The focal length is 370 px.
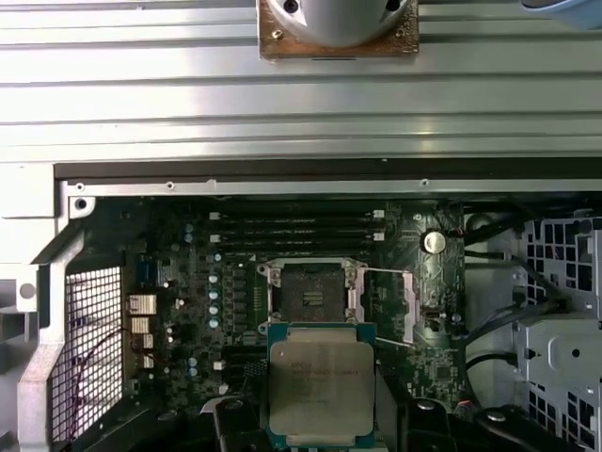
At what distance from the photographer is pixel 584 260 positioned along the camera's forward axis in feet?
0.914

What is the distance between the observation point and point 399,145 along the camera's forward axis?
0.373 m

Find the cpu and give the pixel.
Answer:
(322,392)

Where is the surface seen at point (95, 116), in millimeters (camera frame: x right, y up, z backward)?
(-206, 115, -374)

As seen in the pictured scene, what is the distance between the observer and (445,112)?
14.70 inches

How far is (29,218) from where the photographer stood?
8.01 inches

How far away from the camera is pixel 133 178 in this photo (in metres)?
0.201

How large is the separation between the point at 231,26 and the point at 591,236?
36.8 cm

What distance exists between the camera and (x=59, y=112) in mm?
375

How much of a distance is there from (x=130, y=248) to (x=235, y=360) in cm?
13.8

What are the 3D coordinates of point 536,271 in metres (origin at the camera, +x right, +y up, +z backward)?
(0.217, -0.038, -0.339)

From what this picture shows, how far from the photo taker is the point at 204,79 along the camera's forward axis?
374 millimetres

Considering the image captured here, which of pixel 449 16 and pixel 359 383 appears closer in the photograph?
pixel 359 383

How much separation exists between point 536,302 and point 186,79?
15.68 inches

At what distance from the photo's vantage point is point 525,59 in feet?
1.223

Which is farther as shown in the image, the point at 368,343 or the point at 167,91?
the point at 167,91

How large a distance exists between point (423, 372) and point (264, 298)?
0.164 meters
